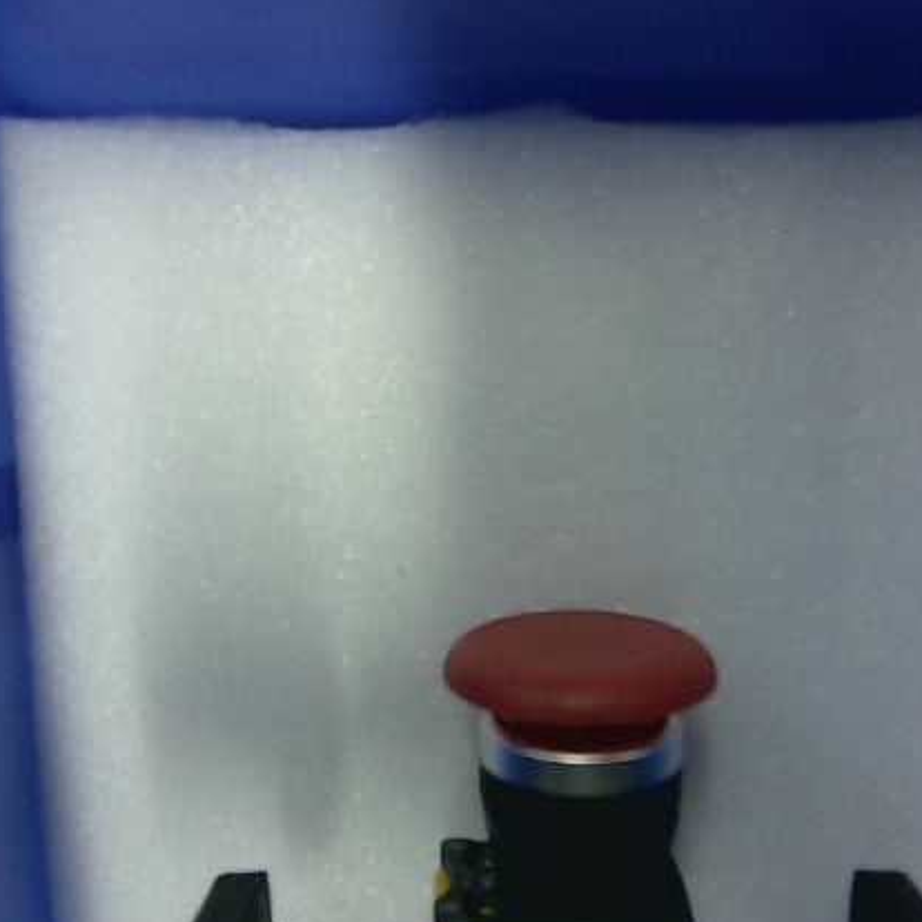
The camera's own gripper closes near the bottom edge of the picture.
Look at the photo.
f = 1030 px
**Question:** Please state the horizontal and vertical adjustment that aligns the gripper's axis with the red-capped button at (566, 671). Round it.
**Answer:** left 0 cm and up 4 cm

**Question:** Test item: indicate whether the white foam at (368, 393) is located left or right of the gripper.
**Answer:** left

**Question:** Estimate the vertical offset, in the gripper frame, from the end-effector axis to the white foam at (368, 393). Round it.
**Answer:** up 8 cm

